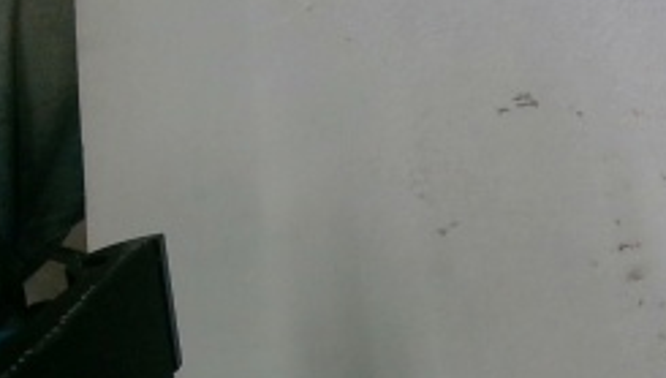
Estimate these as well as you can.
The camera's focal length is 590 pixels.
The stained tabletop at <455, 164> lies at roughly 21.5 cm from the camera.
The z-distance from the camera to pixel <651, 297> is 19.4 cm.
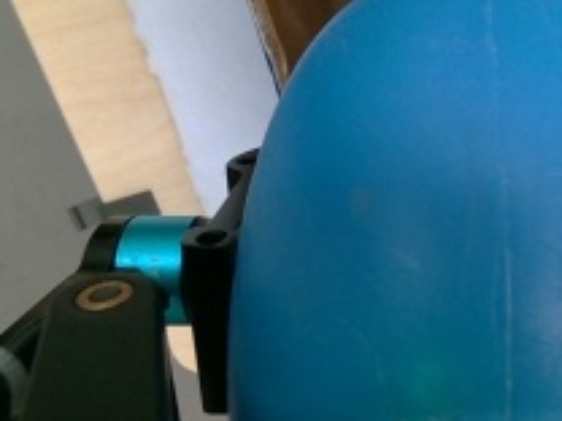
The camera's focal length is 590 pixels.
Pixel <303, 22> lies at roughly 26.3 cm from the camera.
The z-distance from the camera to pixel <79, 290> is 8.0 cm.
